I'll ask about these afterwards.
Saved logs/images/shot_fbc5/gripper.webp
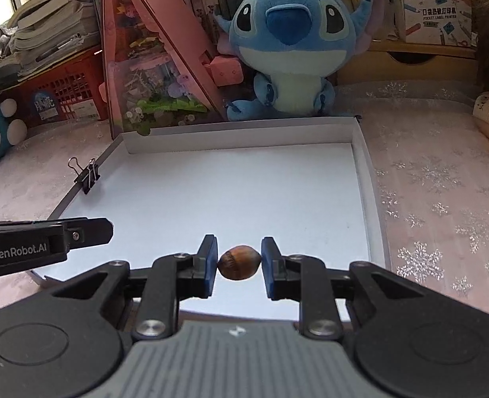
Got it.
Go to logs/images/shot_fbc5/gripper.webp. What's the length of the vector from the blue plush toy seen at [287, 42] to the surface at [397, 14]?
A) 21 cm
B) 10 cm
A
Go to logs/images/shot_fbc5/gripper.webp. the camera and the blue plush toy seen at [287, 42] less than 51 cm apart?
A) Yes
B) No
A
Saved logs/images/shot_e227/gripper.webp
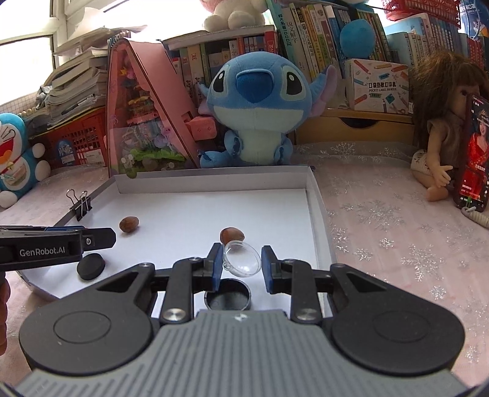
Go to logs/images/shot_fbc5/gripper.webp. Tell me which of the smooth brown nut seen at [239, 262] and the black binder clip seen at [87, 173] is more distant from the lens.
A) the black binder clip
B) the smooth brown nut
A
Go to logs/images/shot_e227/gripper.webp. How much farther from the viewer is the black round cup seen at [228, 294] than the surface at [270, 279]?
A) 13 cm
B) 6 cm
B
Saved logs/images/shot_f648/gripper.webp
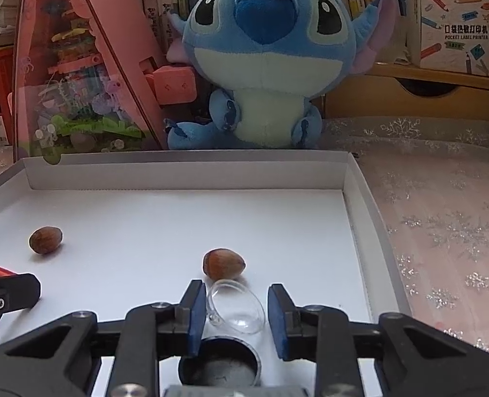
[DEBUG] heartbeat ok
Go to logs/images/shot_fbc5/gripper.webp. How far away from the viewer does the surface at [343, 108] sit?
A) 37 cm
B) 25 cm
A
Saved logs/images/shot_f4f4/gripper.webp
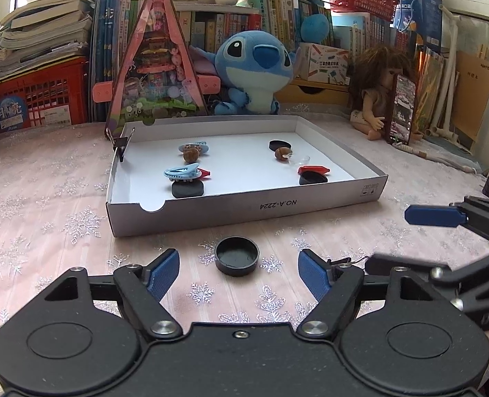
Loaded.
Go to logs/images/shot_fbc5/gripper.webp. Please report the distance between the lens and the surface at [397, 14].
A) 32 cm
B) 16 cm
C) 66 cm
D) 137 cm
A
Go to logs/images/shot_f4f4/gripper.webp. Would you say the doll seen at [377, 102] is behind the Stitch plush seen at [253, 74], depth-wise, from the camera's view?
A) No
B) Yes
B
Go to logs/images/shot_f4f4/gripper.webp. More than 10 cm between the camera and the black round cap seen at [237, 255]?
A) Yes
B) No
A
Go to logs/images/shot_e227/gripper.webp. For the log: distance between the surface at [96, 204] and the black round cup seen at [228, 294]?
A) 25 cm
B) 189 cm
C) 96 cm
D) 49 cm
A
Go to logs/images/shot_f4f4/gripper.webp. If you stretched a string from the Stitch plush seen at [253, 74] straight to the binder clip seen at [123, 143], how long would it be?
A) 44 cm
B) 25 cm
B
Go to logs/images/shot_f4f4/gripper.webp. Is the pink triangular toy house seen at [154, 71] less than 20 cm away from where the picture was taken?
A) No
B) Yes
A
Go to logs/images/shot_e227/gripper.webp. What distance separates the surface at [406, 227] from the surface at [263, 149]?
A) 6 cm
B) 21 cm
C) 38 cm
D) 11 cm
B
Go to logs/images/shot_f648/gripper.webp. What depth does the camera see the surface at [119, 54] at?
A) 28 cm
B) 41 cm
A
